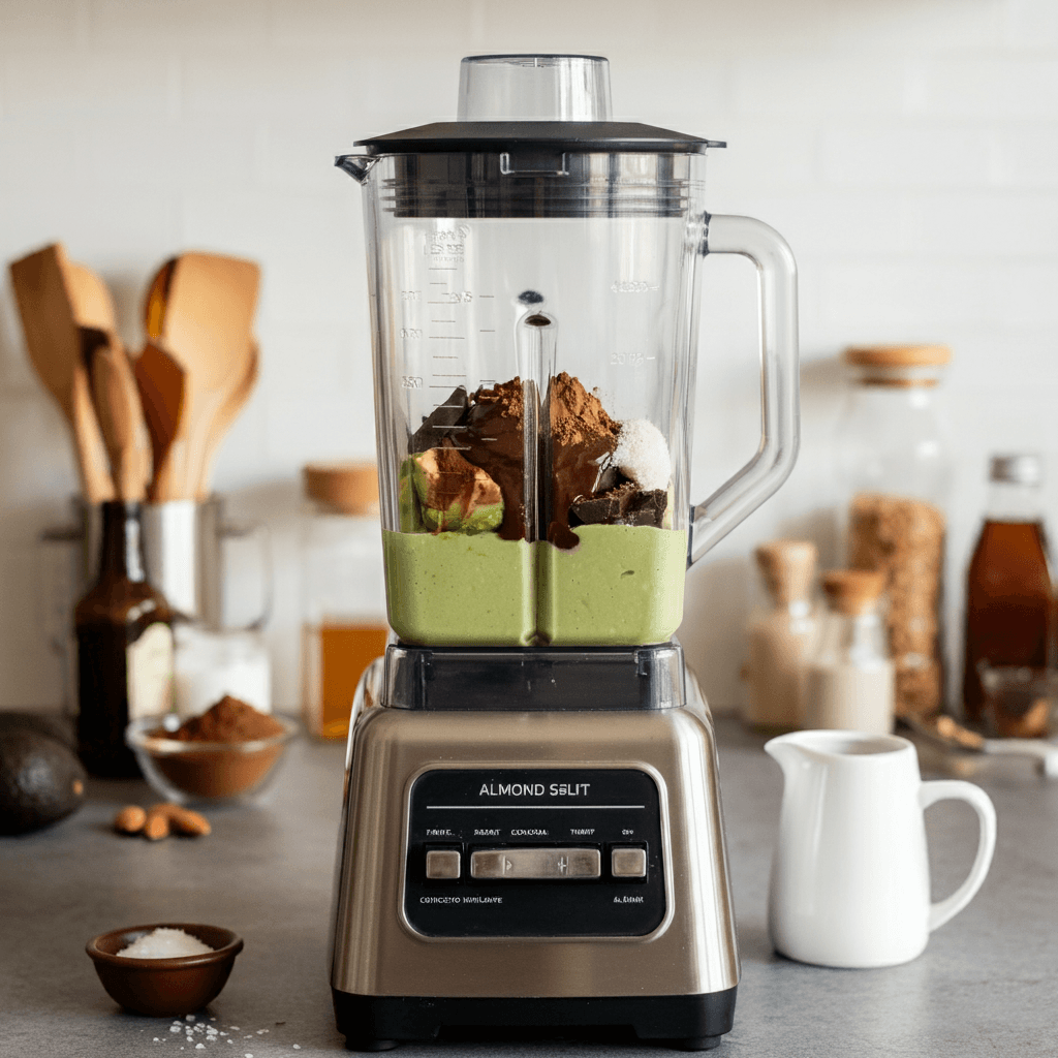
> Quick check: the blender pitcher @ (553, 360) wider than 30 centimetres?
No.
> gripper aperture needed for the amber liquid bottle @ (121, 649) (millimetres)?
That'd be about 56 millimetres.
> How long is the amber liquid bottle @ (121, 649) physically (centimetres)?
Around 16.3 centimetres long.
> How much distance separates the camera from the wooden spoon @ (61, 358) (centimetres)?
141.8 centimetres.
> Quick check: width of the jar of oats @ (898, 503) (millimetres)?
Probably around 65 millimetres.
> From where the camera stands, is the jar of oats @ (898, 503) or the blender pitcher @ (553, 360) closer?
The blender pitcher is closer to the camera.
